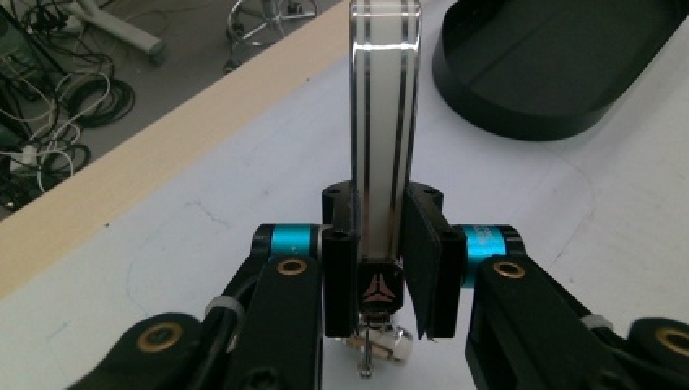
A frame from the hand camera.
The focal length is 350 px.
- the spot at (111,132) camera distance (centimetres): 113.2
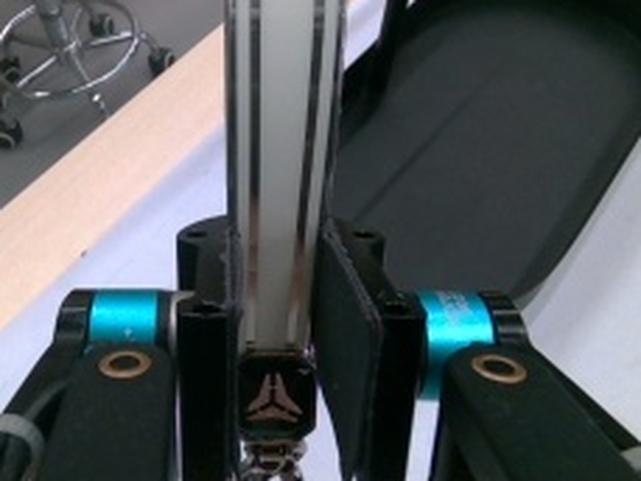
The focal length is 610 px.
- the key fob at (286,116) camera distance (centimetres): 8.5
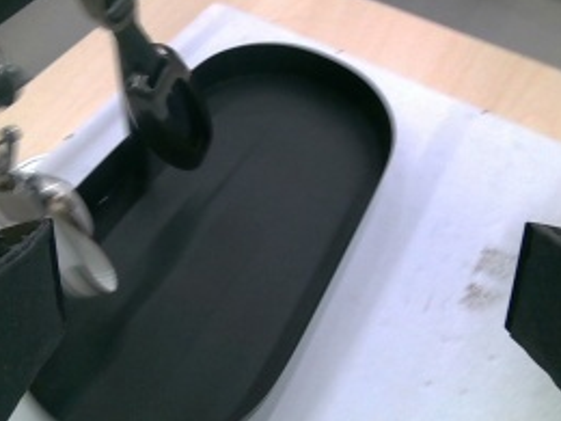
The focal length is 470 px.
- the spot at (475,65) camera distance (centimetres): 44.9
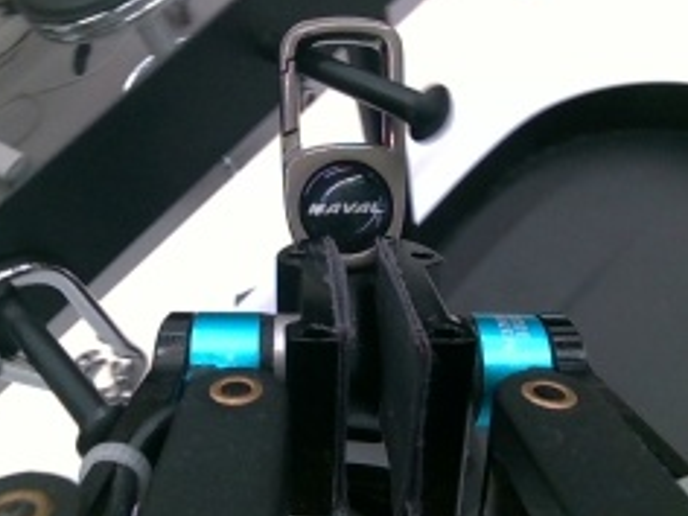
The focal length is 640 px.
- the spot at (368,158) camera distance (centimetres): 9.4
